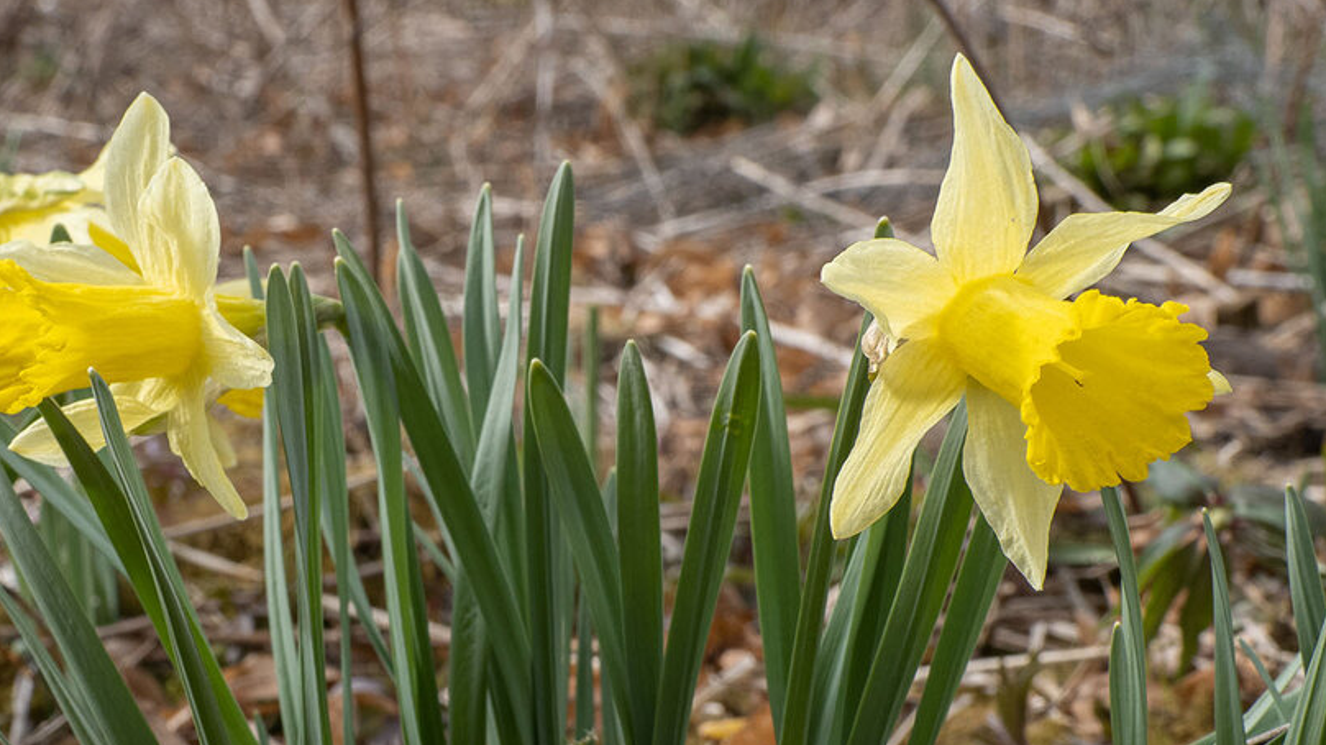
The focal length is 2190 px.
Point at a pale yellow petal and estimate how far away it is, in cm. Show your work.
Pixel: (983, 186)
Edge pixels: (965, 56), (987, 274)
Span in the image = √((987 - 965)² + (274 - 56)²) = 219 px
Physical span ≈ 3.2 cm
Distance = focal length · physical span / span in the image = 2190 · 3.2 / 219 = 32.0 cm
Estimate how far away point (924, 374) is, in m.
0.325
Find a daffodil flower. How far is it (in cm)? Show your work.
Pixel: (1016, 343)
Edge pixels: (965, 61), (1036, 585)
Span in the image = √((1036 - 965)² + (585 - 61)²) = 529 px
Physical span ≈ 7.8 cm
Distance = focal length · physical span / span in the image = 2190 · 7.8 / 529 = 32.3 cm
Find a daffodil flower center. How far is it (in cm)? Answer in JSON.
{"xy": [68, 337], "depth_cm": 34.7}
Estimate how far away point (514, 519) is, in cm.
38.2
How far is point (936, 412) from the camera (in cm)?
32.4
